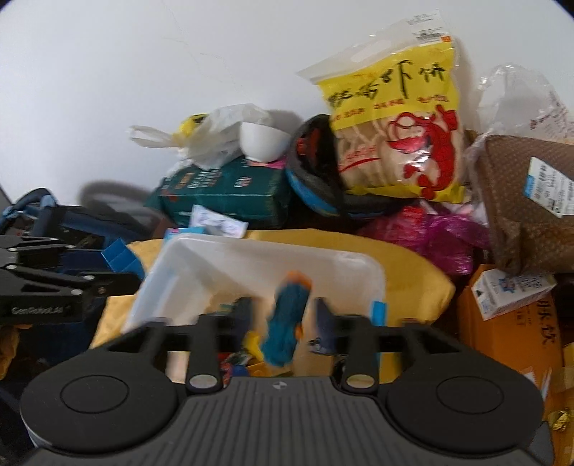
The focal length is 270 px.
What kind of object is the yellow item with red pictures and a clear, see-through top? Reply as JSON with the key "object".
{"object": "bag"}
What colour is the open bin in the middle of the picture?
White
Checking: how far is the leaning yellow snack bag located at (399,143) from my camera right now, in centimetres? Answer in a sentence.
The leaning yellow snack bag located at (399,143) is at a depth of 33.5 centimetres.
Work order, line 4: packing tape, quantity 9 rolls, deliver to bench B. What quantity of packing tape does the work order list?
9 rolls
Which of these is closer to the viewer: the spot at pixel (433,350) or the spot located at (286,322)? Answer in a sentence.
Comparing the spot at pixel (433,350) with the spot located at (286,322), the nearer to the camera is the spot at pixel (433,350).
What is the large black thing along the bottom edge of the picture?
A robot gripper
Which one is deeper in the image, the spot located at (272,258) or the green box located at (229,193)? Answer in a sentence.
Of the green box located at (229,193) and the spot located at (272,258), the one sitting further away is the green box.
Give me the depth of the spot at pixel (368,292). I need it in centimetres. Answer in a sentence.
The photo places the spot at pixel (368,292) at a depth of 26.2 centimetres.
